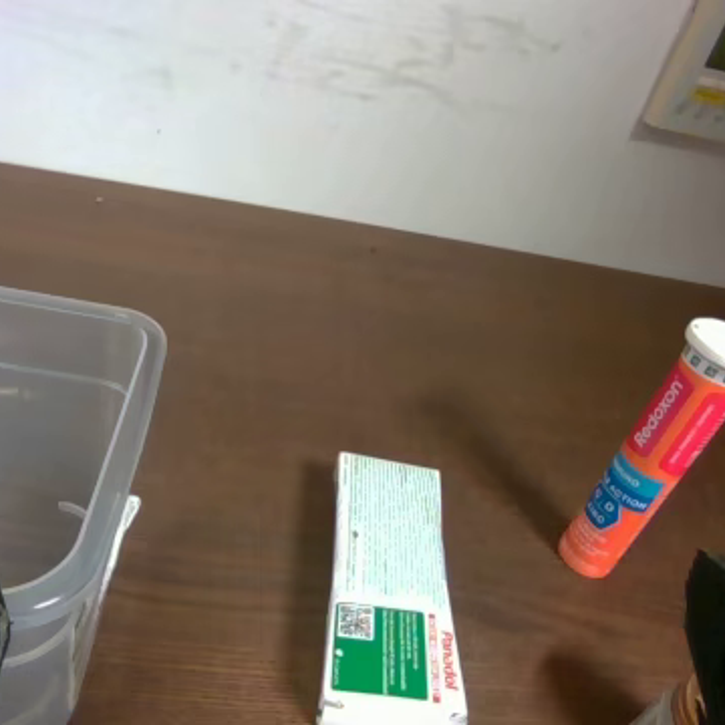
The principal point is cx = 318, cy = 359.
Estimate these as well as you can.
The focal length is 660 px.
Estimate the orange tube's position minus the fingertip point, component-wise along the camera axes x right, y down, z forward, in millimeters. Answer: (148, 2, 179)
